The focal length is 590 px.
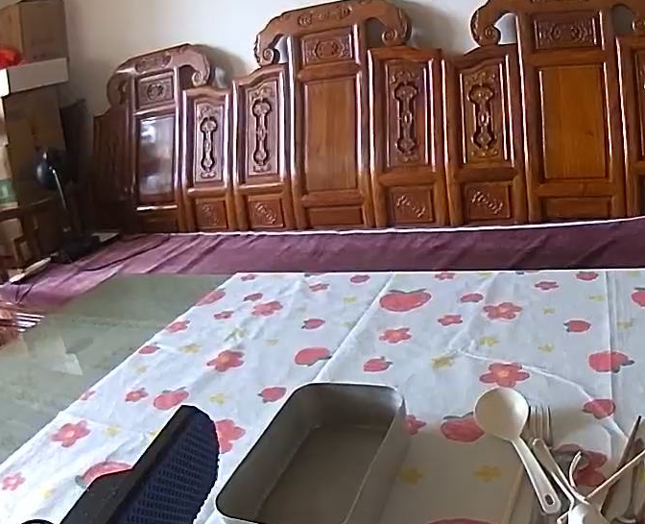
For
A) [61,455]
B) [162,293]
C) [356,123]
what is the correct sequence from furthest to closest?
[356,123], [162,293], [61,455]

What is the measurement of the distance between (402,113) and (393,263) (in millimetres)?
498

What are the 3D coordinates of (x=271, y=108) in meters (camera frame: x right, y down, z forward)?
(-0.174, -0.478, 1.832)

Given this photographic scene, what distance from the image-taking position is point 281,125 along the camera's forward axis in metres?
1.82

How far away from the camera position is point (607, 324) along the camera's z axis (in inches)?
27.80

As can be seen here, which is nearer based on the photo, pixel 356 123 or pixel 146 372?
pixel 146 372

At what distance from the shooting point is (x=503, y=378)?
2.118ft

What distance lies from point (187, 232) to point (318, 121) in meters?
0.62

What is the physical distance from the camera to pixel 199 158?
6.508ft

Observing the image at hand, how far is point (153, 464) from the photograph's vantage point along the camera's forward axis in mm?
92

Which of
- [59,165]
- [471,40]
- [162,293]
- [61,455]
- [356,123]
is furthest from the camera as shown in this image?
[59,165]

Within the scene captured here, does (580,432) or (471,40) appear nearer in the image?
(580,432)

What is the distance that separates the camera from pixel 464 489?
0.49 meters

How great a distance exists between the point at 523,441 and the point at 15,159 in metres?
2.08

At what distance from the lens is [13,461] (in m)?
0.65

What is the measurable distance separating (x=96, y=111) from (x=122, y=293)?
4.434 ft

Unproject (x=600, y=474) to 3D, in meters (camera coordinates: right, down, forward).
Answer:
(0.240, 0.194, 0.462)

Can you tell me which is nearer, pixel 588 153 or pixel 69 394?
pixel 69 394

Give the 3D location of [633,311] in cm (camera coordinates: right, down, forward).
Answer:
(41.6, 7.0, 72.0)

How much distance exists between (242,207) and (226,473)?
1.40 m

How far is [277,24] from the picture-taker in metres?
1.76

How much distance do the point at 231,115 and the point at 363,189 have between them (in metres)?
0.54

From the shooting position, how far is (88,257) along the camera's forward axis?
1912 millimetres
